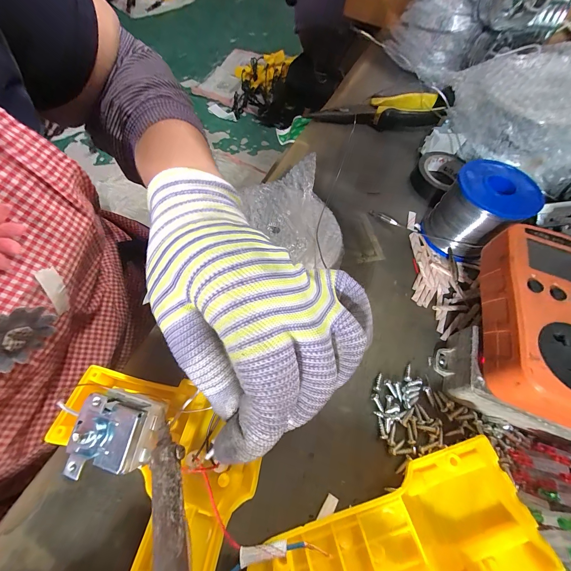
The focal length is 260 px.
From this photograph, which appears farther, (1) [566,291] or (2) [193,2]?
(2) [193,2]

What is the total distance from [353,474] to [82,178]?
0.264 meters

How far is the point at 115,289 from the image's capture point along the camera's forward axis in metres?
0.245

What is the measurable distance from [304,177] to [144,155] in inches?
5.12

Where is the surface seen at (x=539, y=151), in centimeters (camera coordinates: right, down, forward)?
(23.5, -12.4, 23.8)

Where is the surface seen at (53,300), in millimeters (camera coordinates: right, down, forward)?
(-139, 9, 154)

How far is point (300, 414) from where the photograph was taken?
0.367ft

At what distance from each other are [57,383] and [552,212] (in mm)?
444

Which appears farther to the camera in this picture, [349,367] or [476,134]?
[476,134]

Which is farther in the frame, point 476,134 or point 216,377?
point 476,134

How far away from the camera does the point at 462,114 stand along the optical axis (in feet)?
0.914

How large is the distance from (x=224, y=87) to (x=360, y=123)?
73.20 inches

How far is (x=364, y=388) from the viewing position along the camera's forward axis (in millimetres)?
191

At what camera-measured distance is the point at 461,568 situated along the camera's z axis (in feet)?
0.447

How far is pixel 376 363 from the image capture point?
0.203 m

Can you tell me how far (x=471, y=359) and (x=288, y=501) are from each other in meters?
0.151

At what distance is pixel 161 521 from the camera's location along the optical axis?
101 mm

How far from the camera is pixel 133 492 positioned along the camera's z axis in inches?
6.12

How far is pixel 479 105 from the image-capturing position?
252 millimetres

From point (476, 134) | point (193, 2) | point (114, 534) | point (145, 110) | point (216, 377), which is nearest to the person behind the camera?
point (216, 377)

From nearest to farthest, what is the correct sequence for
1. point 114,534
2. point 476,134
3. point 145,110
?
1. point 114,534
2. point 145,110
3. point 476,134

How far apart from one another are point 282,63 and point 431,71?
1.402m

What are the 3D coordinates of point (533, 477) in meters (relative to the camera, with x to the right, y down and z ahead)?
(0.152, 0.118, 0.158)
